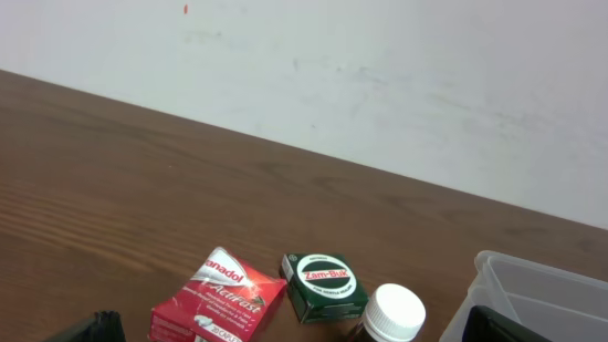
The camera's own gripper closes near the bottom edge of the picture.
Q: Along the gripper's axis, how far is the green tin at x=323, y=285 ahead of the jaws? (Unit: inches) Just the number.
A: 7.4
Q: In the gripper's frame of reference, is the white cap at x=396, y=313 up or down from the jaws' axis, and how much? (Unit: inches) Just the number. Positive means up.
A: -2.6
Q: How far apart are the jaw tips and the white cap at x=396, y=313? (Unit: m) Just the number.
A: 0.116
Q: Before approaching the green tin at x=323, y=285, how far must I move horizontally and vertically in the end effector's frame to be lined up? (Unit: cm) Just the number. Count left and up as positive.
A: [-3.4, -14.1]
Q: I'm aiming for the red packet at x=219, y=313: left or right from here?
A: left
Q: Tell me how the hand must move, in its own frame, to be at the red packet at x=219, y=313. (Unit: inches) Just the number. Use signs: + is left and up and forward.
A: [1.9, -4.5, 4.9]
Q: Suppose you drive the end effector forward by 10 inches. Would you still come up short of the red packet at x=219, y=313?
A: no
